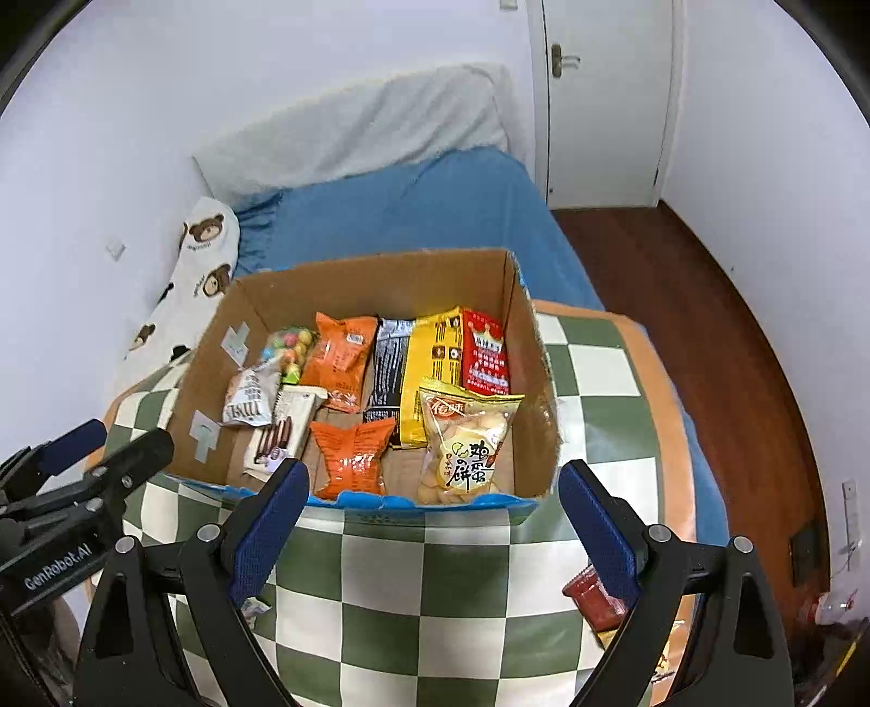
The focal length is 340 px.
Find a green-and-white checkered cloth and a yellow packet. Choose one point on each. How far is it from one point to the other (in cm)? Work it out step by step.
Green-and-white checkered cloth: pixel (436, 607), depth ≈ 25.5 cm
Yellow packet: pixel (436, 337), depth ≈ 36.2 cm
Difference across the image ≈ 25.4 cm
Depth difference = 36.2 - 25.5 = 10.7 cm
Distance = sqrt(difference across the image^2 + depth difference^2) = sqrt(25.4^2 + 10.7^2) = 27.6 cm
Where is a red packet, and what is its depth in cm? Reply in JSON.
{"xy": [484, 357], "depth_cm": 36.0}
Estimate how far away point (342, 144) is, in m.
1.315
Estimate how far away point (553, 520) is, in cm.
28.4
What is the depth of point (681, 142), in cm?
129.7
